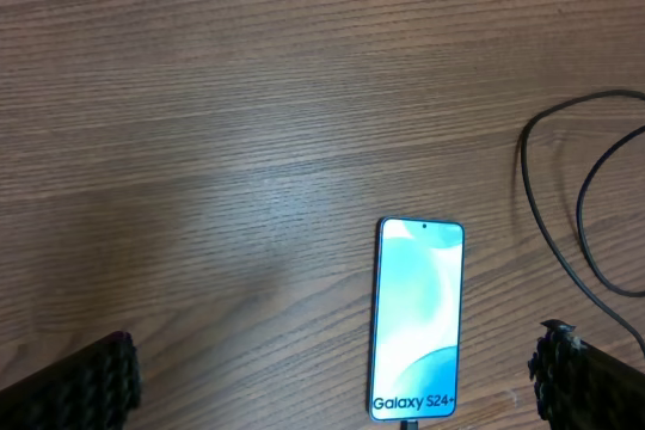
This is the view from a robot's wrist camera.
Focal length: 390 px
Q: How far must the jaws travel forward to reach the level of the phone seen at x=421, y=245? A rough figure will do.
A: around 0.20 m
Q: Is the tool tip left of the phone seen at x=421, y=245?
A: yep
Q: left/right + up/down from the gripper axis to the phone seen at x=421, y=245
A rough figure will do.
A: right by 0.08 m and down by 0.09 m
